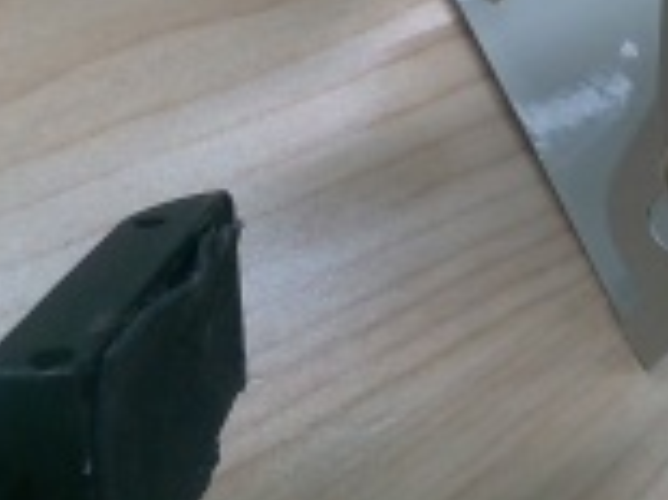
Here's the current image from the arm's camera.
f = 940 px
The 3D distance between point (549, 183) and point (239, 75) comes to 5.2 centimeters.
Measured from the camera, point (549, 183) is 14.7 centimeters away.
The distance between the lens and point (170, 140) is 14.6 centimeters.
